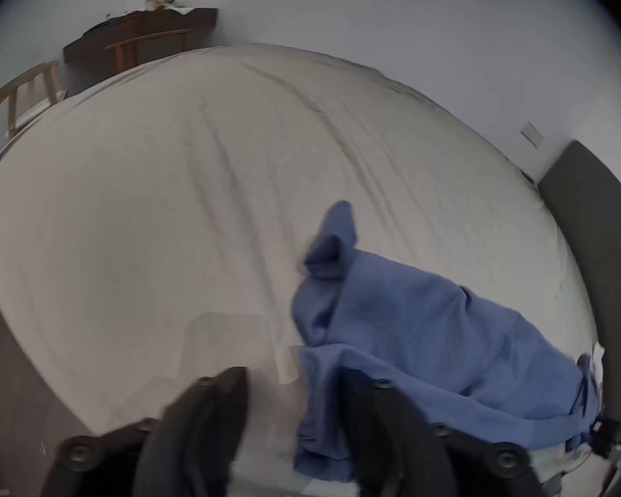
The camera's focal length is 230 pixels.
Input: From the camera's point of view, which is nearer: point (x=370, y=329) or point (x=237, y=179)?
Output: Point (x=370, y=329)
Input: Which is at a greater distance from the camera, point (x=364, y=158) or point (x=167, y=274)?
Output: Point (x=364, y=158)
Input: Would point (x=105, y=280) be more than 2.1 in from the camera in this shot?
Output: Yes
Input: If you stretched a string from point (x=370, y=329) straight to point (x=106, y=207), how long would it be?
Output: 9.0 in
